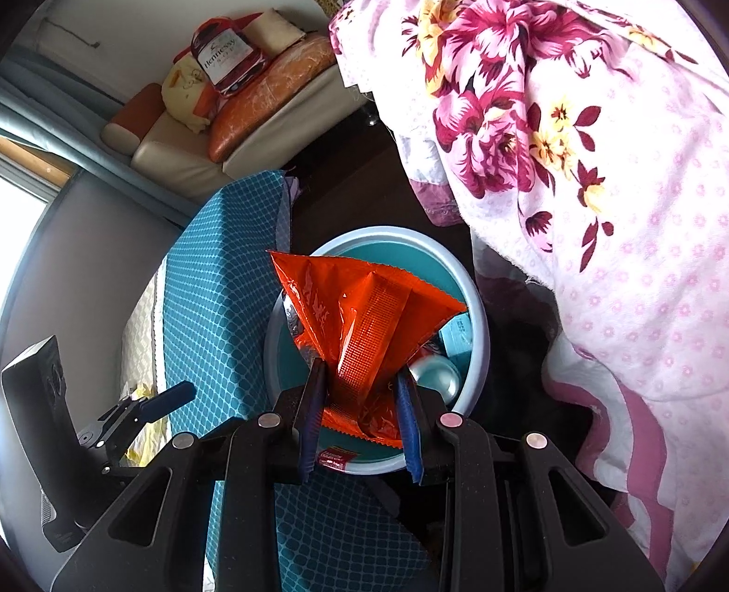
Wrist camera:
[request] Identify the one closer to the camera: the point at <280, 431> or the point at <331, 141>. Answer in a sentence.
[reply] The point at <280, 431> is nearer the lens.
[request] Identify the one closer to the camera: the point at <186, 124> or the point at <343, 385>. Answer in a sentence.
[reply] The point at <343, 385> is nearer the lens.
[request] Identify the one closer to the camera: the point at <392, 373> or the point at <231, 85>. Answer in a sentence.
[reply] The point at <392, 373> is nearer the lens.
